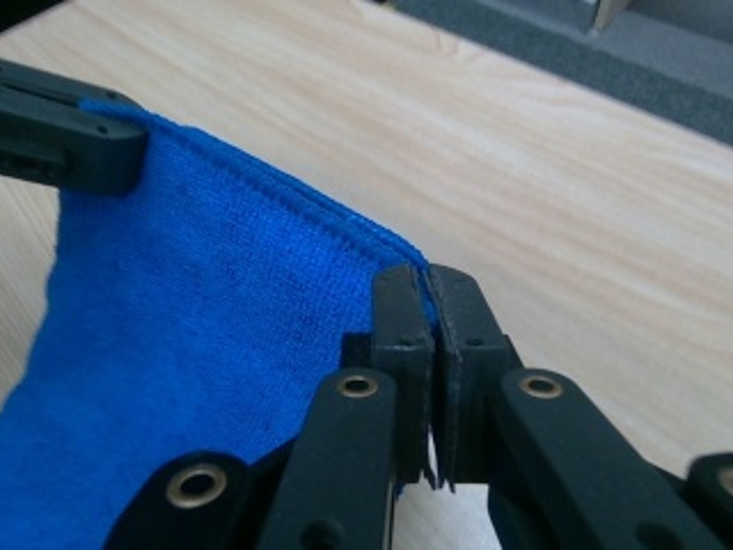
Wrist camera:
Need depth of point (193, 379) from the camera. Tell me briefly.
The distance from the camera to point (193, 379) is 15.7 centimeters.
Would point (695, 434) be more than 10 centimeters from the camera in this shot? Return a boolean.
True
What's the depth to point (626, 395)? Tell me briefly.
The distance between the lens and point (626, 395) is 19.4 centimeters.
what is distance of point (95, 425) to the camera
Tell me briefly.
In camera coordinates, point (95, 425) has a depth of 17.6 centimeters.
